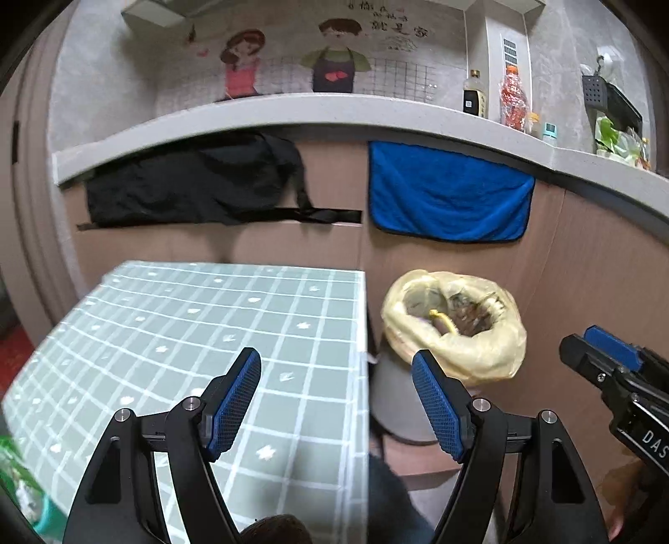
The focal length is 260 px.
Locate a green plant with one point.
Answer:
(16,468)

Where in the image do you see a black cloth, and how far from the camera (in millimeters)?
(188, 183), 419 millimeters

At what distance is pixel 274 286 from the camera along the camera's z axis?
455 mm

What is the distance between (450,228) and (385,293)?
7.53 inches

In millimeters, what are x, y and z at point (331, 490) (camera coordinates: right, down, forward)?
(-3, 183, 171)

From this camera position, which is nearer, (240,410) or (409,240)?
(240,410)

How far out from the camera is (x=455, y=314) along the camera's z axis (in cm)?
49.0

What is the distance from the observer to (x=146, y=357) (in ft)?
0.910

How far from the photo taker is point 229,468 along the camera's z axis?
0.582 feet

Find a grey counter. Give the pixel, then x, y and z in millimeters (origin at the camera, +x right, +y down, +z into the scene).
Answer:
(293, 111), at (-69, -282, 355)

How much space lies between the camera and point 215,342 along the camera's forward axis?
321 millimetres

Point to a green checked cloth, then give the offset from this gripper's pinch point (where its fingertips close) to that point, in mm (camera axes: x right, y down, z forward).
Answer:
(188,335), offset (-216, 44, 198)

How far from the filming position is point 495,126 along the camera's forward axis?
336 millimetres

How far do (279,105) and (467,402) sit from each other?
456 millimetres

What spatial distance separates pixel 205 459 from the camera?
0.174 feet

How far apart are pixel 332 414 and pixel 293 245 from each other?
0.342m

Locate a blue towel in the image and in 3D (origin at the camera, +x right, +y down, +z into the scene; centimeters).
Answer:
(448, 196), at (20.9, -15.9, 42.4)

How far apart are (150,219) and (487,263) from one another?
2.529 feet

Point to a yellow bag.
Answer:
(498,359)

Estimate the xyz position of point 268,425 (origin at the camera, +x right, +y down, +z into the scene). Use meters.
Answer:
(-0.068, 0.146, 0.226)

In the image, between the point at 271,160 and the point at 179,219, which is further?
the point at 179,219

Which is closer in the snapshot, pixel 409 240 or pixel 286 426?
pixel 286 426

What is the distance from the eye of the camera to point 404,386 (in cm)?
39.2
